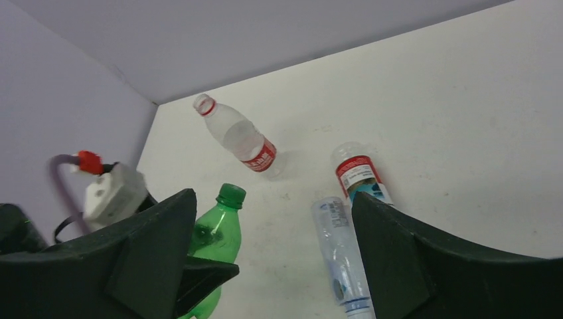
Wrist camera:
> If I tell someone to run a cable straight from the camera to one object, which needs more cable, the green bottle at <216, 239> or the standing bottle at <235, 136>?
the standing bottle
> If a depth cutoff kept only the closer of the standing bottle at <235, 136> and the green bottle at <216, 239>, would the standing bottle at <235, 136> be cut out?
yes
